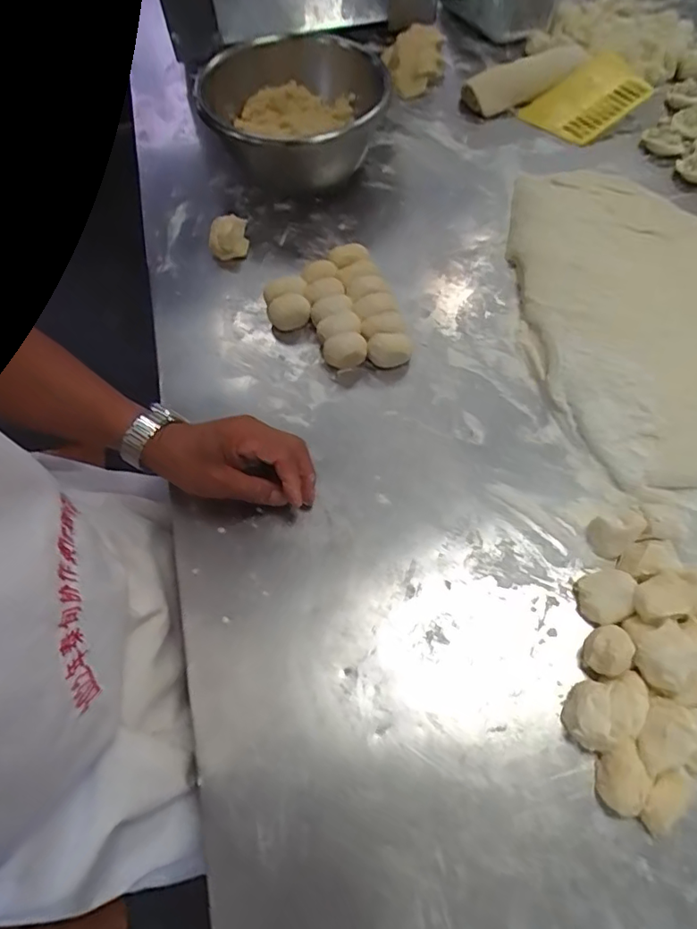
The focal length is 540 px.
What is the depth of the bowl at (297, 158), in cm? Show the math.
Edge pixels: (193, 96), (390, 96)
Physical span ~ 27.0 cm
Apparent span = 390 - 193 = 197 px
Distance from the camera = focal length * physical span / apparent span = 540 * 27.0 / 197 = 74.0 cm
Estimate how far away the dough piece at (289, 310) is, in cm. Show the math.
Edge pixels: (266, 311), (310, 311)
Physical span ~ 5.1 cm
Apparent span = 310 - 266 = 44 px
Distance from the camera = focal length * physical span / apparent span = 540 * 5.1 / 44 = 62.6 cm
